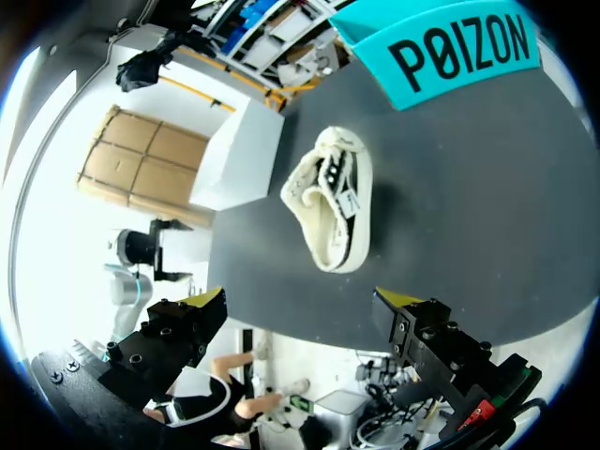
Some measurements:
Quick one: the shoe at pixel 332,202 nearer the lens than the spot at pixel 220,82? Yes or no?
yes
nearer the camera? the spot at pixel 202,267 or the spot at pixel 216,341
the spot at pixel 202,267
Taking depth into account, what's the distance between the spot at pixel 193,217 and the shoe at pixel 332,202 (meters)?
1.43 meters
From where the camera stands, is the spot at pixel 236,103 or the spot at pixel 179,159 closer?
the spot at pixel 179,159
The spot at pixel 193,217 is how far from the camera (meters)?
1.38 meters
